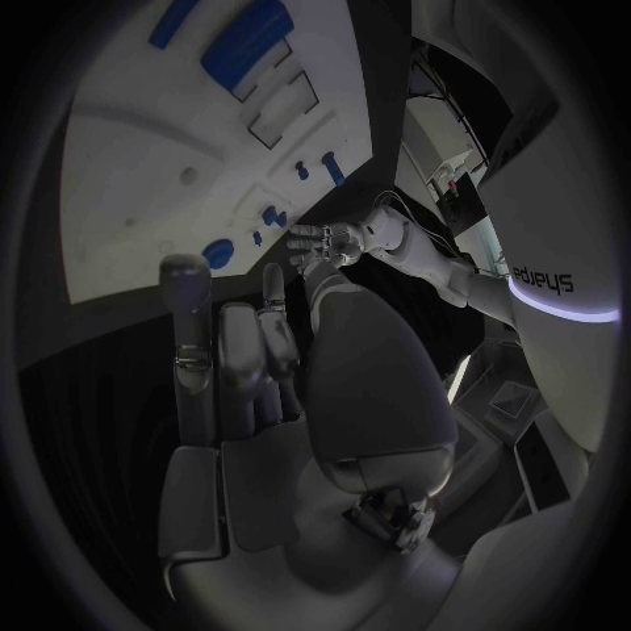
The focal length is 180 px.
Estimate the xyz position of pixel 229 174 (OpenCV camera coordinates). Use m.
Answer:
(-0.097, -0.134, 0.170)

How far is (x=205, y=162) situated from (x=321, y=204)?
10.98 inches

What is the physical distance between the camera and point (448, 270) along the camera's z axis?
1.467 feet

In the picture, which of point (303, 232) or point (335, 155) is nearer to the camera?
point (335, 155)

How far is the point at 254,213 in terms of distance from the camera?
26.0 centimetres

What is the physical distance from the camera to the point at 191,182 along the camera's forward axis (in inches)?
5.29

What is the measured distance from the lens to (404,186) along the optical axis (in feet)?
4.029

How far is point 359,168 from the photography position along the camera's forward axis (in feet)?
1.017

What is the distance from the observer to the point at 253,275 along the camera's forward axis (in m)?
0.501

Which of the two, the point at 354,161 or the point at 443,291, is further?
the point at 443,291

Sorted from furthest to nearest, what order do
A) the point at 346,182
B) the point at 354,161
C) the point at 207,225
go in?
1. the point at 346,182
2. the point at 354,161
3. the point at 207,225

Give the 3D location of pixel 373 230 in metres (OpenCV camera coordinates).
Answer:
(0.145, -0.157, 0.376)

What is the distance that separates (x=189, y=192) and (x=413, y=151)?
5.546 ft

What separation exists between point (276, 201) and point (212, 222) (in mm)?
108

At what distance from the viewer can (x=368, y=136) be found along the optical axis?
228 millimetres

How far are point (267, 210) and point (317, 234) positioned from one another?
0.143 metres

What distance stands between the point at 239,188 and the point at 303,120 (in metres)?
0.106

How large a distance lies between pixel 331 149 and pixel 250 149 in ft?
0.405

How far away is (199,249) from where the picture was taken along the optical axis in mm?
243

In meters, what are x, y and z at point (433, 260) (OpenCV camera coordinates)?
(0.350, -0.125, 0.429)

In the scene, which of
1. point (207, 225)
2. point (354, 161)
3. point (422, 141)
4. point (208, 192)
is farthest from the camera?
point (422, 141)

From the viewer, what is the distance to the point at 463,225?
45.86 inches

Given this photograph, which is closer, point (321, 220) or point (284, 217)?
point (284, 217)
